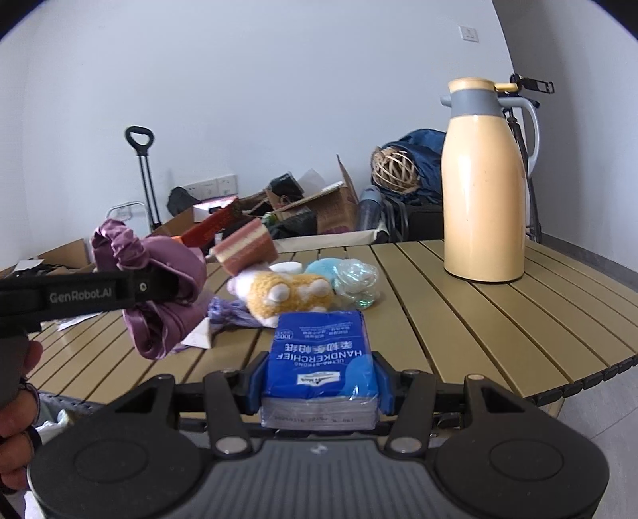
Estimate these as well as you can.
Do you see a yellow plush toy anywhere?
yes
Which is farther away in this picture, the spot at 170,86 or the spot at 89,311?
the spot at 170,86
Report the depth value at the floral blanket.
I'd need a view that shows the floral blanket, and this one doesn't.
